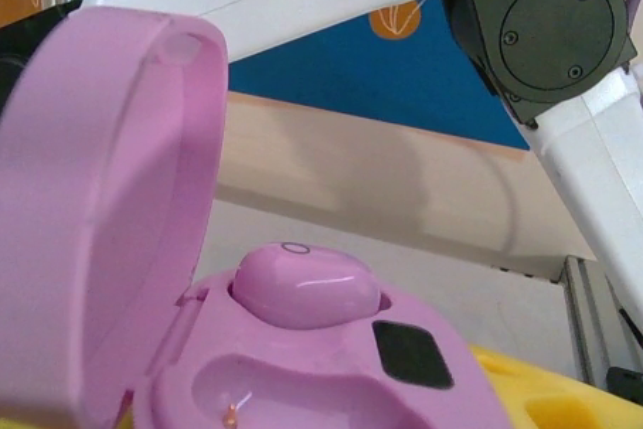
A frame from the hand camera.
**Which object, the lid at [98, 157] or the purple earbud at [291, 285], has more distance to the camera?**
The purple earbud

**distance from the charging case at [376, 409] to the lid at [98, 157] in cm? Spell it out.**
Four centimetres

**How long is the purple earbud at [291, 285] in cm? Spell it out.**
Two centimetres

